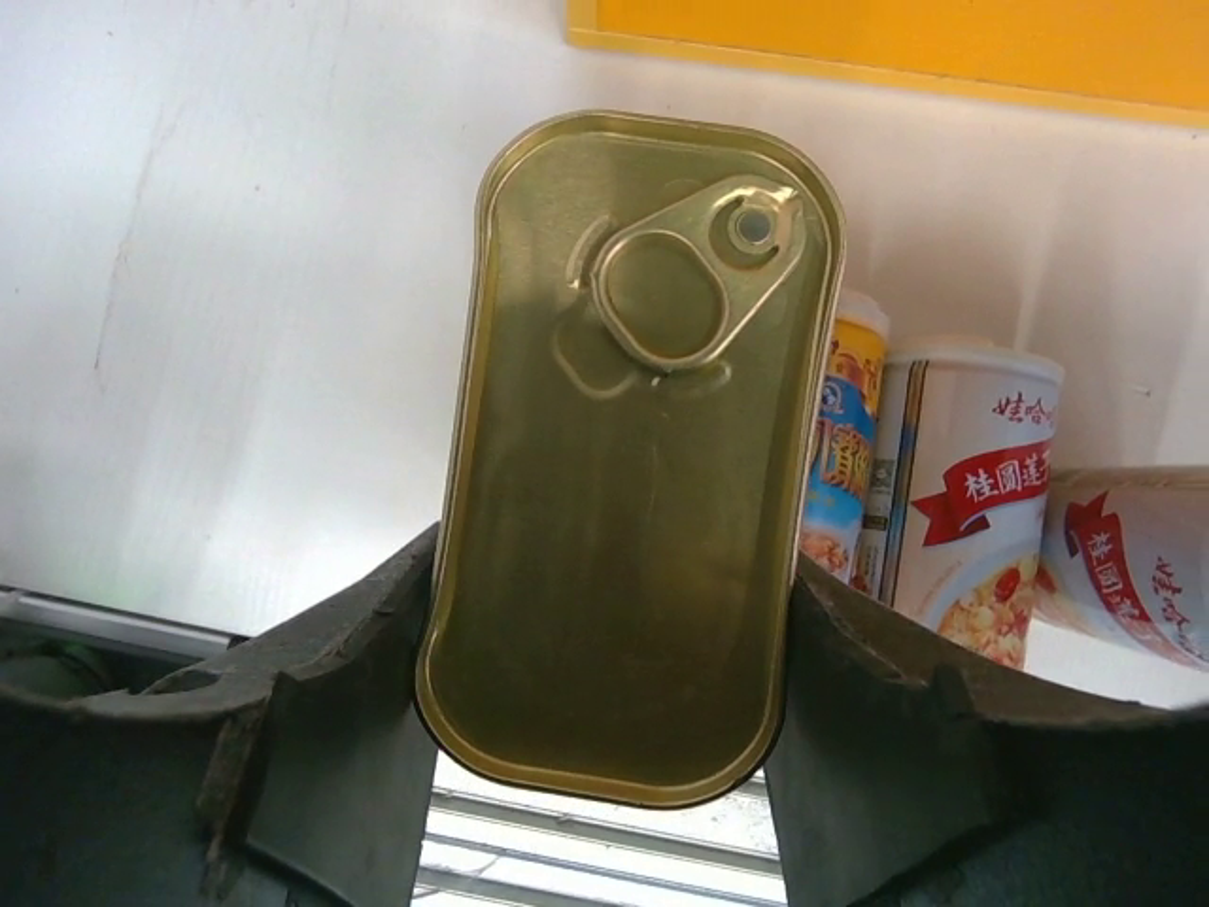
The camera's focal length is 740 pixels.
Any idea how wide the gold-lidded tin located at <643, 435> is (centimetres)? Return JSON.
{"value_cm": 5.3}
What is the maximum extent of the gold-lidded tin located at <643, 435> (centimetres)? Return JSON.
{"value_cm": 10.1}
